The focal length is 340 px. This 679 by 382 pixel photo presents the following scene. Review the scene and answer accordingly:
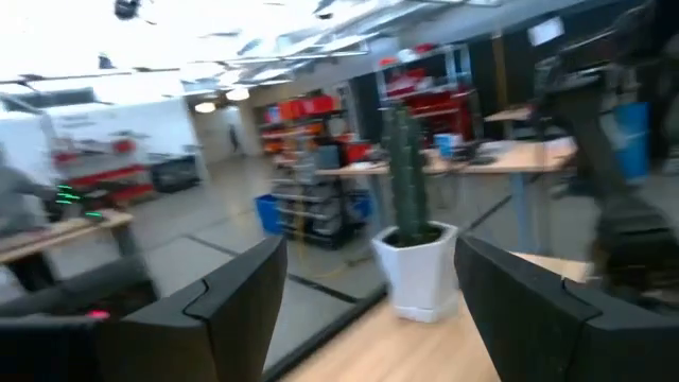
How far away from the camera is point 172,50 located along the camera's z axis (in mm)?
4772

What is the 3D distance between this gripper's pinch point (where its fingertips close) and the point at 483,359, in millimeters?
474

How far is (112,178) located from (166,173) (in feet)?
2.204

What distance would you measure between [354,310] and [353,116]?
16.852ft

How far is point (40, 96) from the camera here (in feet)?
13.839

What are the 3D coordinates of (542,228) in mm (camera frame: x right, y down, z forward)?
(1634, 282, 2782)

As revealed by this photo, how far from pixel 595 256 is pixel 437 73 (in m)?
4.748

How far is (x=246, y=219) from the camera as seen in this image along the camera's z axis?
4.688 m

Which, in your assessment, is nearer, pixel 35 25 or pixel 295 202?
pixel 295 202

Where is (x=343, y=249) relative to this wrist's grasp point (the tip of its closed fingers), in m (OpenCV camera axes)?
(-0.002, 0.505, 3.125)

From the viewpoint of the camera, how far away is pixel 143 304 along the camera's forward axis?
2.105 metres

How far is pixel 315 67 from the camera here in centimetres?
546.7

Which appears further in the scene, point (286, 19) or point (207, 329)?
point (286, 19)

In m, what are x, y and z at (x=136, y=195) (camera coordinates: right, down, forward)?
(-2.960, 0.024, 4.897)

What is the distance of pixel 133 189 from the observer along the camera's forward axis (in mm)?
4865

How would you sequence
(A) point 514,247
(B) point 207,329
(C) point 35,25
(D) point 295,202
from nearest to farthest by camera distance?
(B) point 207,329, (A) point 514,247, (D) point 295,202, (C) point 35,25

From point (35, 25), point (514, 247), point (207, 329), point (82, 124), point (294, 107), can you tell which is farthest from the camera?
point (82, 124)

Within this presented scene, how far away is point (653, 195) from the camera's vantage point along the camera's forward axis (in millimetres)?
2954

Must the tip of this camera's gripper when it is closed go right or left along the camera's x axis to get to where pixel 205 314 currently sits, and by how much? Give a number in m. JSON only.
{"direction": "left", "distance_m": 0.034}

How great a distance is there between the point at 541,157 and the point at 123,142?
505.4 centimetres

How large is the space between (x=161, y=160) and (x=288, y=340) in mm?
3972

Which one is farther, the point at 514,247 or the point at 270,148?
the point at 270,148

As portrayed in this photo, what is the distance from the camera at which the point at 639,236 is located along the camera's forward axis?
0.439m

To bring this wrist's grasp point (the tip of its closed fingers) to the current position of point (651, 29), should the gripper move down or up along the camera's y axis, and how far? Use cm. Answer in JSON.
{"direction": "up", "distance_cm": 17.9}

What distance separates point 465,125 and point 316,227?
2.577 m

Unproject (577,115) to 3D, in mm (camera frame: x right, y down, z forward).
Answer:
(378, -127, 547)

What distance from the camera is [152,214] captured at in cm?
502.9
